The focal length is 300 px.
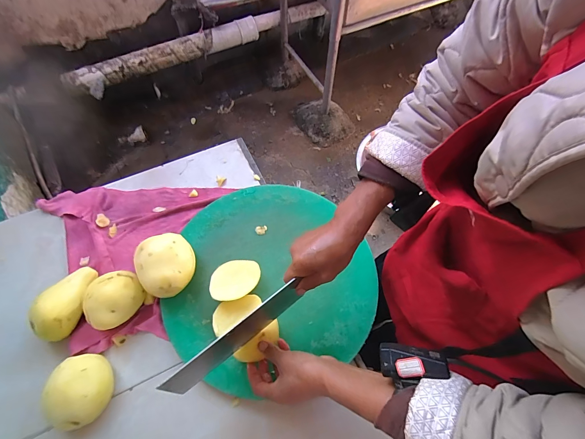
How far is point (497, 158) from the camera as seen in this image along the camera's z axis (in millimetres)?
179

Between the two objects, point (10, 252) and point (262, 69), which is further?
point (262, 69)

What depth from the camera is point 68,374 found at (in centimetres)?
46.8

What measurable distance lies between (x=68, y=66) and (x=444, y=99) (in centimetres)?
178.3

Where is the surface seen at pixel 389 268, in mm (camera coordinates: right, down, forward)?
(233, 119, 721)

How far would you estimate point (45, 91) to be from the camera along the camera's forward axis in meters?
1.342

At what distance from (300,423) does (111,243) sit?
1.681 feet

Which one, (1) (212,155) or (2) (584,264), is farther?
(1) (212,155)

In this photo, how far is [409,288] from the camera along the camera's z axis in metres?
0.628

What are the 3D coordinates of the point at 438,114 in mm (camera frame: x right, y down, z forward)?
(167, -120, 342)

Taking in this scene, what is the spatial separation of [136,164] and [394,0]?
1.532 m

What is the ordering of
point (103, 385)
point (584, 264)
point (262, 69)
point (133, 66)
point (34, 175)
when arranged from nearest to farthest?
point (584, 264), point (103, 385), point (34, 175), point (133, 66), point (262, 69)

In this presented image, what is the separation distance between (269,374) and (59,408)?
12.89 inches

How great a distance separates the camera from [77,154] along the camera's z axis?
1.517 metres

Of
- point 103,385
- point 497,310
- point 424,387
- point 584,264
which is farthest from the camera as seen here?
point 103,385

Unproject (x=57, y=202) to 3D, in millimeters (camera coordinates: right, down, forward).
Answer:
(-526, -39, 668)

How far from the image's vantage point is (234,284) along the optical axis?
54.1 cm

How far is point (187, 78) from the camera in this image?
1.783 meters

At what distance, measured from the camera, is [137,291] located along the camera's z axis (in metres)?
0.540

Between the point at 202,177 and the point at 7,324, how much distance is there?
18.34 inches

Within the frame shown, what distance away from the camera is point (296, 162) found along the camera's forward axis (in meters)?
1.597

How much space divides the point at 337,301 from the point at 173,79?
1704mm

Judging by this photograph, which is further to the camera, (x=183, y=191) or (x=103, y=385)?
(x=183, y=191)
